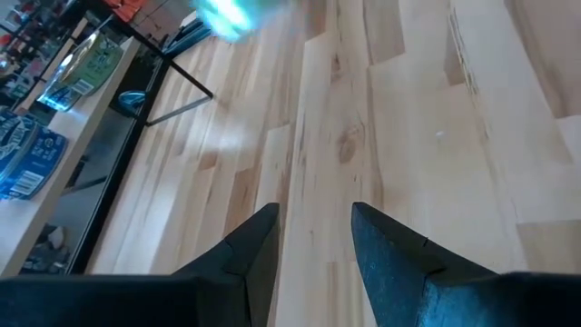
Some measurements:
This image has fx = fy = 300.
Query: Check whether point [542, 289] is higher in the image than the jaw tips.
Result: no
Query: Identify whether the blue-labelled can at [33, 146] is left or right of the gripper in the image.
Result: left
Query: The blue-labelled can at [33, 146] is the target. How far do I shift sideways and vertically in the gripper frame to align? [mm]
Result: left: 287, down: 31
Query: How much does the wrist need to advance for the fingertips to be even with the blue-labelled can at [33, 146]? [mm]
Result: 200
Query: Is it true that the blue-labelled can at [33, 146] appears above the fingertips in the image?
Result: yes
